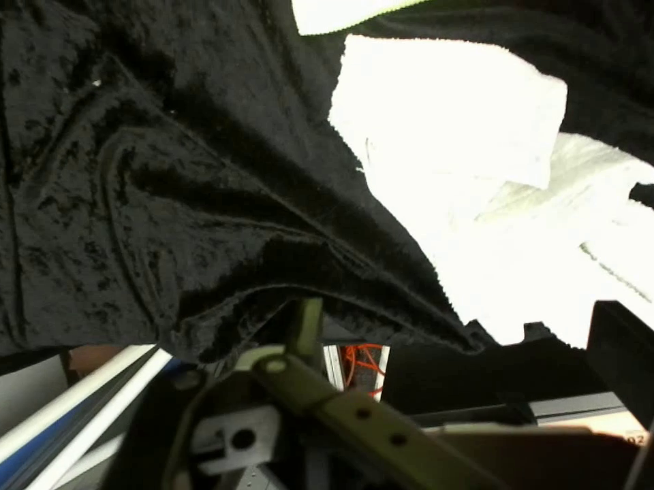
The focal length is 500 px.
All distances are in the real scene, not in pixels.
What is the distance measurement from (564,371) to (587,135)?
66.0 centimetres

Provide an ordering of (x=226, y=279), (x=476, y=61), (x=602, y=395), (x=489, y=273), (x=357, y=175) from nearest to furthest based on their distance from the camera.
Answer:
1. (x=476, y=61)
2. (x=489, y=273)
3. (x=357, y=175)
4. (x=226, y=279)
5. (x=602, y=395)

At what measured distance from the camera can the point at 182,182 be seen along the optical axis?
0.392 meters

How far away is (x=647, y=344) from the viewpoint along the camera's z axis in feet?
0.403

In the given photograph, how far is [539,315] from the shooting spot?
13.53 inches

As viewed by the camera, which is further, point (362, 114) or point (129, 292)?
point (129, 292)

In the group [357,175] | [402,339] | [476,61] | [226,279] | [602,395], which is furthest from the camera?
[602,395]

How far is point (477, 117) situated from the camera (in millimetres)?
305

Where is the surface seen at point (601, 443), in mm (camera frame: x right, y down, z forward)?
(50, 37, 88)

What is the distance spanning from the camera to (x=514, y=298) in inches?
13.24

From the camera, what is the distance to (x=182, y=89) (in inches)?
14.35

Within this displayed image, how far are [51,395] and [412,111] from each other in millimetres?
1585

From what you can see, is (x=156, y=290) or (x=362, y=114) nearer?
(x=362, y=114)

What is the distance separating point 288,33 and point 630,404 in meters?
0.298

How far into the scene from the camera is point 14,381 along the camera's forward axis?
1.400 meters

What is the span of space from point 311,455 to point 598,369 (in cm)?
10.2

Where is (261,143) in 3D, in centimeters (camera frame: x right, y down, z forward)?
(-4.7, -7.3, 36.6)

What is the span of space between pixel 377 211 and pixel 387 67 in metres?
0.102

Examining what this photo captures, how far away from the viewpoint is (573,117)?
313 millimetres

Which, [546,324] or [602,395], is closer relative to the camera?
[546,324]

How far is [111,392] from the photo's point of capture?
3.522 ft

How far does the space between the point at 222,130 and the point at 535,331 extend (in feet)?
0.903

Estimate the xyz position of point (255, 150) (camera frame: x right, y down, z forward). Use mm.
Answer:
(-51, -69, 366)
